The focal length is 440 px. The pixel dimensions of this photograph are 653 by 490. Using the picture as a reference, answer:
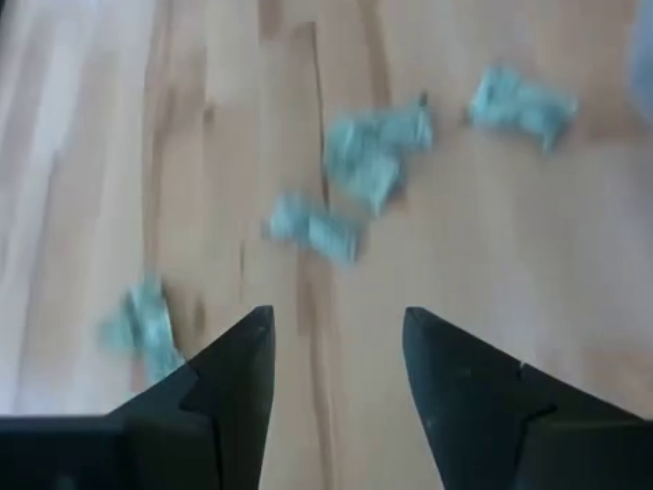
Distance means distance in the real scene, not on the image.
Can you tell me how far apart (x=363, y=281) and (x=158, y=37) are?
0.915 feet

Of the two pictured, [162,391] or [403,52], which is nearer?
[162,391]

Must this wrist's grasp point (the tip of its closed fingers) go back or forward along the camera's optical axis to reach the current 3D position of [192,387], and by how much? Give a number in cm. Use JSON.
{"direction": "back", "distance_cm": 4.5}

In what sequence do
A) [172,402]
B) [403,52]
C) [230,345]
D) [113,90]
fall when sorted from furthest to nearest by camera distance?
[113,90], [403,52], [230,345], [172,402]

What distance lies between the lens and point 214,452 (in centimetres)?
5.6

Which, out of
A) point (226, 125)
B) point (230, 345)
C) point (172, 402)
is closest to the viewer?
point (172, 402)

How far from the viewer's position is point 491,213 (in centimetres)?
22.4

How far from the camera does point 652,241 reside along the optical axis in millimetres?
198

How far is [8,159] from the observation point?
1.205ft

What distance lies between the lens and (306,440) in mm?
212

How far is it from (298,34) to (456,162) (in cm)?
15.3

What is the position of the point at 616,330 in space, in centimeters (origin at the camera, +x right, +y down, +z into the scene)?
(12.1, 3.6, 19.0)

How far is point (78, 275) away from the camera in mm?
296

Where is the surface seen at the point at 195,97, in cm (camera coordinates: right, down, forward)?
(-9.7, -10.9, 31.9)

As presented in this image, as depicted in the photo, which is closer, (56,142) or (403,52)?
(403,52)

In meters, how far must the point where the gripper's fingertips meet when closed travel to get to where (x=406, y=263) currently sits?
0.12

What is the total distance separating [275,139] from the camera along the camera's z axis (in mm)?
282

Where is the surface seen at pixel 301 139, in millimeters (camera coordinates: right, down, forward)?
(-16, -66, 276)

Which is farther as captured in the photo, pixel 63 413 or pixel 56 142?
pixel 56 142

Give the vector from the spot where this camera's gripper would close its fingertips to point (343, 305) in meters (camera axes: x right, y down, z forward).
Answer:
(0.005, 0.011, 0.120)

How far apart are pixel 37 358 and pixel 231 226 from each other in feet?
0.53

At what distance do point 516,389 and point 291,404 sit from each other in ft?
0.56

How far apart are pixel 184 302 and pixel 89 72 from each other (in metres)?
0.25

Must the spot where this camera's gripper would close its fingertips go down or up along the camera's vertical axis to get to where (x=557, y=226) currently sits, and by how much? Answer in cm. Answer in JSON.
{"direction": "up", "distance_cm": 2.9}

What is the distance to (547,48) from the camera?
0.806 ft

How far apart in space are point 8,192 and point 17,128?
0.07m

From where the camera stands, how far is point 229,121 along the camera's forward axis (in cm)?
30.1
